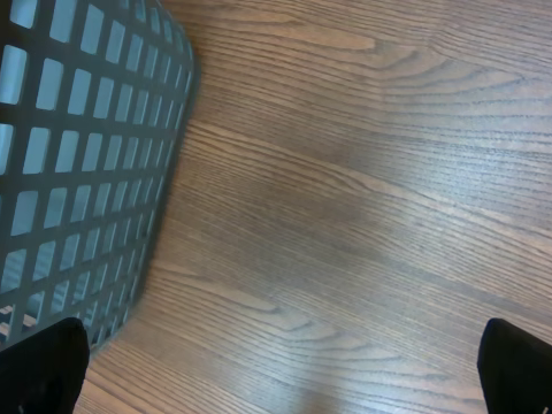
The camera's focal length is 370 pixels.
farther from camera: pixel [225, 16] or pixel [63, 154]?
pixel [225, 16]
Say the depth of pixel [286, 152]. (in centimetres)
around 38.4 cm
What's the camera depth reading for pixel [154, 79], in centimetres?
around 30.3 cm
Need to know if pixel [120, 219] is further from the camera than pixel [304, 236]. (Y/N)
N
